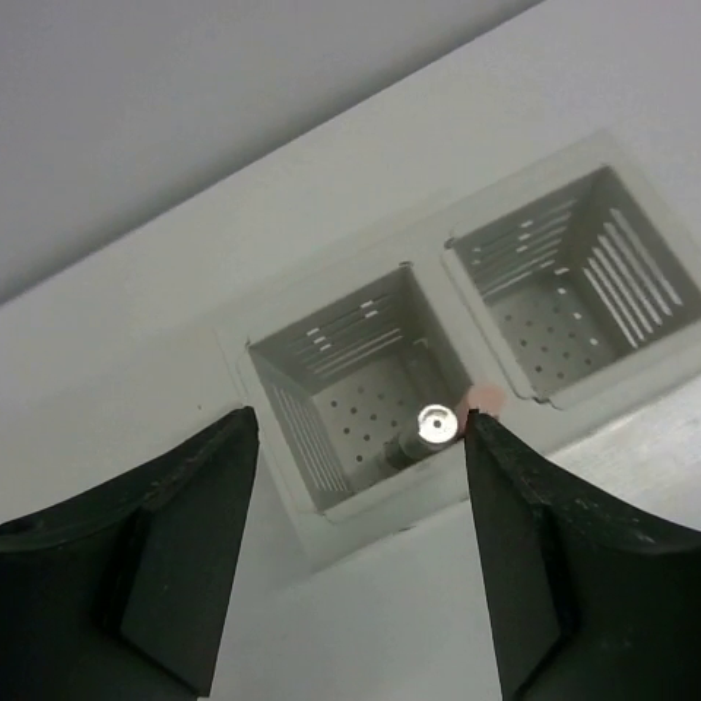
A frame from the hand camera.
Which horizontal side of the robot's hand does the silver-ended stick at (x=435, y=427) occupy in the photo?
Right.

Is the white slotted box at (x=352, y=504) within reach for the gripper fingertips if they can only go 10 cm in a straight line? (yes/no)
Yes.

